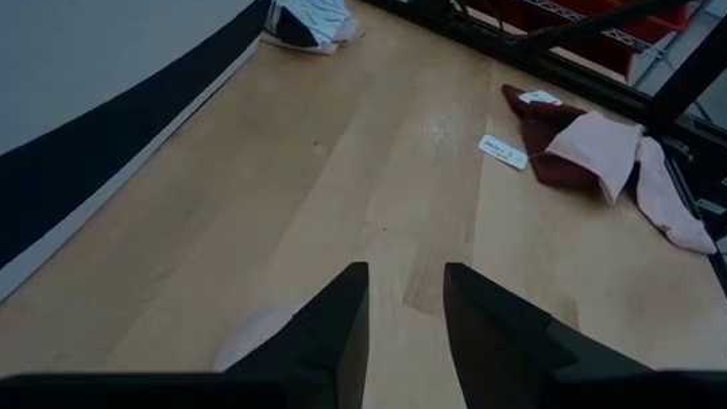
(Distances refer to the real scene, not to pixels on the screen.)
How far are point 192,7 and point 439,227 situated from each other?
21.5cm

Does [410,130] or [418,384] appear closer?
[418,384]

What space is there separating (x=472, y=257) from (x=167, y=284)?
204 millimetres

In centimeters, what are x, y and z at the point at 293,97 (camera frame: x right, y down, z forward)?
(-6.3, -9.5, 39.3)

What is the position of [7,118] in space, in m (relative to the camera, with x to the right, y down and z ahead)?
(-0.117, -0.028, 0.143)

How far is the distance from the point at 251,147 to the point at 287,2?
175 mm

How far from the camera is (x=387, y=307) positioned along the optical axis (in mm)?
265

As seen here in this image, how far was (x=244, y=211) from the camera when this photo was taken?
0.935ft

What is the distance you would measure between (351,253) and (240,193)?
0.084 metres

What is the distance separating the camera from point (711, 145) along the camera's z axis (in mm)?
602

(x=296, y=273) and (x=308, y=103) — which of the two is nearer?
(x=296, y=273)

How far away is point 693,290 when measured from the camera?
37.2 centimetres

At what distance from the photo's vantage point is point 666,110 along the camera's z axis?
597mm

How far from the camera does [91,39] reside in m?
0.161

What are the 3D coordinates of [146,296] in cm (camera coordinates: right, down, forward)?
(-11.3, 4.8, 22.6)

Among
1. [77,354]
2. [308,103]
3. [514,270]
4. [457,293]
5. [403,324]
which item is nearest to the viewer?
[457,293]

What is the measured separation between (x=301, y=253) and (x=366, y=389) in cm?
9.2

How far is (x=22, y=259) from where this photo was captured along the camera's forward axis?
201mm

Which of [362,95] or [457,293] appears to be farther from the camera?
[362,95]

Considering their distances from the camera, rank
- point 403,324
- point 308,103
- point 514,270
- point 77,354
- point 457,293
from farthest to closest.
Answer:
1. point 308,103
2. point 514,270
3. point 403,324
4. point 77,354
5. point 457,293

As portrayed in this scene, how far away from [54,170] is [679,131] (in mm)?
718

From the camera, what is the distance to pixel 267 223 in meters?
0.283

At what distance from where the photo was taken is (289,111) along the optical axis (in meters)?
0.378
